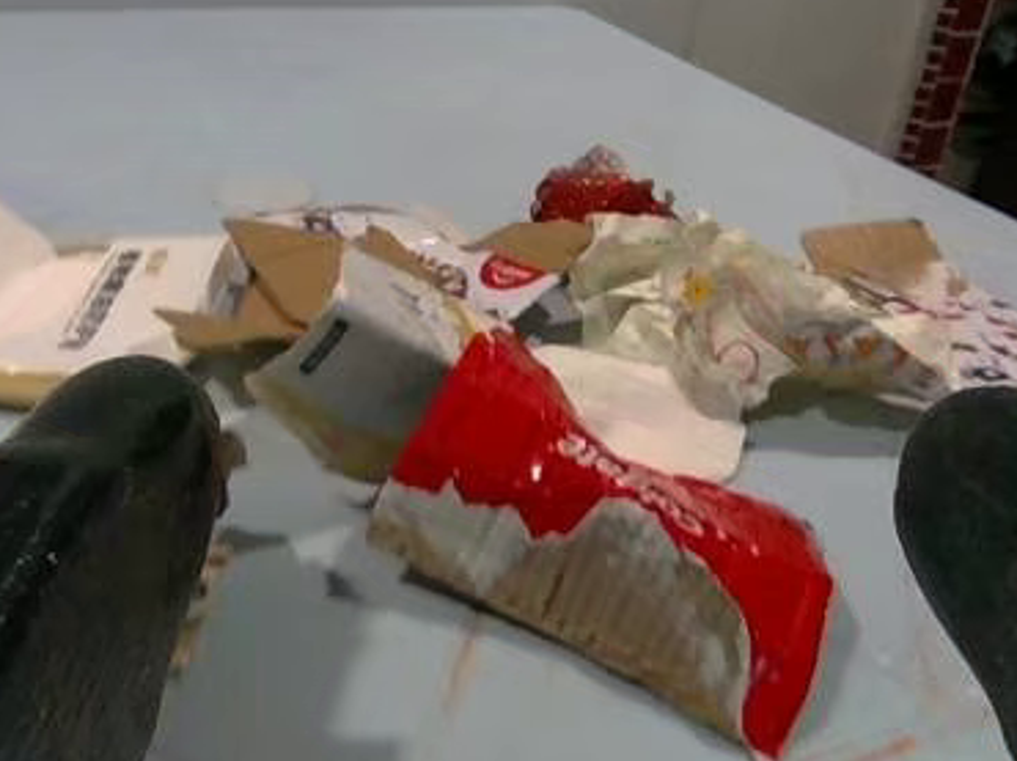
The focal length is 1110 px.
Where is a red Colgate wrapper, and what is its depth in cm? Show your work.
Position in the image: (680, 581)
Opposite edges: (418, 426), (814, 664)
Span in the image = sqrt((814 - 418)^2 + (664 - 426)^2) = 462 px
True span: about 11.2 cm
Depth = focal length * true span / span in the image = 1110 * 11.2 / 462 = 26.9 cm
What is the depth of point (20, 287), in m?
0.397
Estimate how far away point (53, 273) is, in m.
0.406
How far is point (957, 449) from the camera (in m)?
0.093
